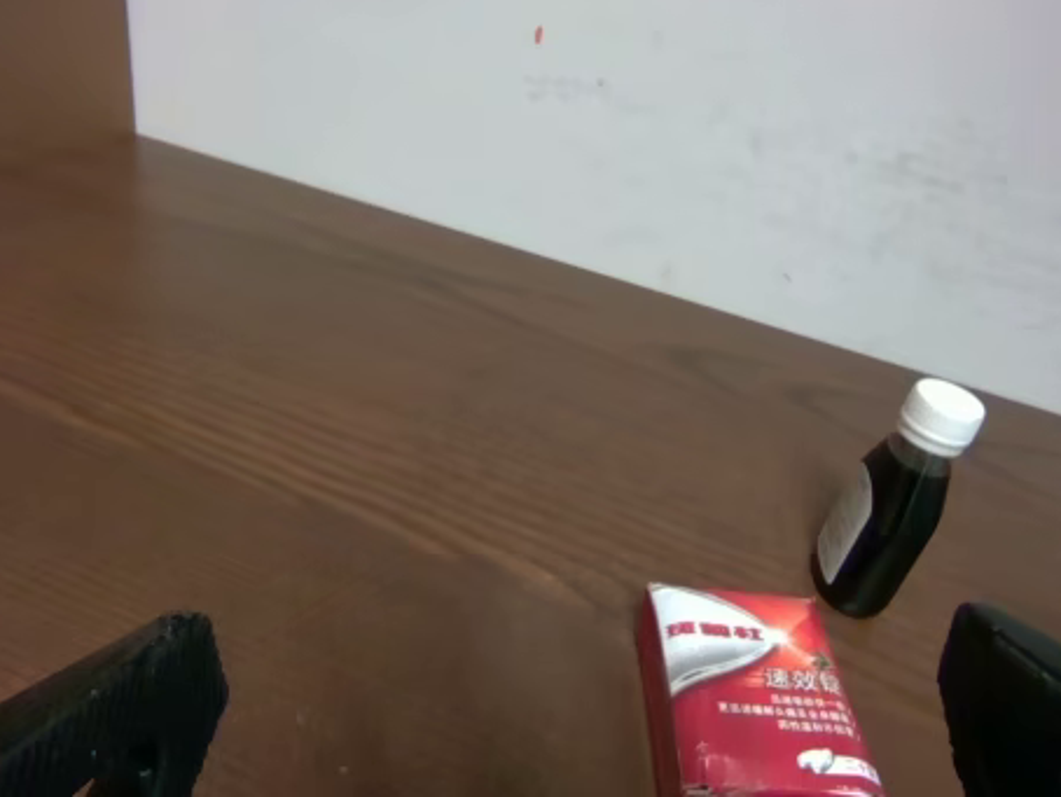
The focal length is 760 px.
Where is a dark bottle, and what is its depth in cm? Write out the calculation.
Position in the image: (889, 508)
Edges: (831, 603), (964, 389)
Size in pixels = √((964 − 831)² + (603 − 389)²) = 252 px
Actual size ≈ 11.5 cm
Depth = focal length × actual size ÷ size in pixels = 760 × 11.5 ÷ 252 = 34.7 cm
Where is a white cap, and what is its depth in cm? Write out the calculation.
Position in the image: (940, 410)
Edges: (924, 450), (956, 387)
Size in pixels = √((956 − 924)² + (450 − 387)²) = 71 px
Actual size ≈ 2.9 cm
Depth = focal length × actual size ÷ size in pixels = 760 × 2.9 ÷ 71 = 31.0 cm
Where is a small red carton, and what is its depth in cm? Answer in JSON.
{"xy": [749, 704], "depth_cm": 25.4}
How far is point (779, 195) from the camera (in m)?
0.554
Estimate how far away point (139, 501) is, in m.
0.324
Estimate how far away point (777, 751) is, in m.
0.240
